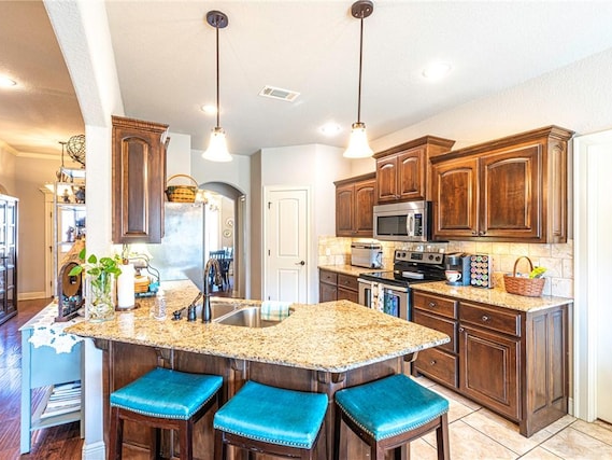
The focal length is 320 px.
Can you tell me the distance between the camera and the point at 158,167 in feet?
7.76

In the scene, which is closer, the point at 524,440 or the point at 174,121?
the point at 524,440

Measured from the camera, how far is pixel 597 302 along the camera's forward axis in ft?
8.28

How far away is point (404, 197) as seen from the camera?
3.66m

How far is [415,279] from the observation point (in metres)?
3.47

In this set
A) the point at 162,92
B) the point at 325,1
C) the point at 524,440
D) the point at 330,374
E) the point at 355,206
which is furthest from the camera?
the point at 355,206

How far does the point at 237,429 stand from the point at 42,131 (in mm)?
5548

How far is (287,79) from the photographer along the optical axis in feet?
9.35

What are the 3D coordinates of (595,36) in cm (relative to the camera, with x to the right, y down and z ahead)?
(202, -135, 228)

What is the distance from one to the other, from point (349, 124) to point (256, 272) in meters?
2.81

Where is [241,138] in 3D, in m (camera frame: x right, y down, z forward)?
(-0.93, -1.32, 4.62)

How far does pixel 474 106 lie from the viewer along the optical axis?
333 centimetres

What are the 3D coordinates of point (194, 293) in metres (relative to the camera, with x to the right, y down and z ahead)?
(-0.95, 0.54, 2.72)

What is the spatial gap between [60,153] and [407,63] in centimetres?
658

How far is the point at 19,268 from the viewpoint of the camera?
6.26 m

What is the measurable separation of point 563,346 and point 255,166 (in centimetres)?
453

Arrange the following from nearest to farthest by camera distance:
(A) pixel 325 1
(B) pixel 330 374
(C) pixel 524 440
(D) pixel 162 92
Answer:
(B) pixel 330 374 < (A) pixel 325 1 < (C) pixel 524 440 < (D) pixel 162 92

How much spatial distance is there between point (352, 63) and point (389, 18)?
0.55 metres

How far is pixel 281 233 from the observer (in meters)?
5.08

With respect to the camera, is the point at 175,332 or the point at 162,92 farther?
the point at 162,92

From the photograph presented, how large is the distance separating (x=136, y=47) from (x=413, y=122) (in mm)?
3050

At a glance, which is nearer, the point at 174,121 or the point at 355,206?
the point at 174,121

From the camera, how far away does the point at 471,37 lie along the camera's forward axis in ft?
7.42
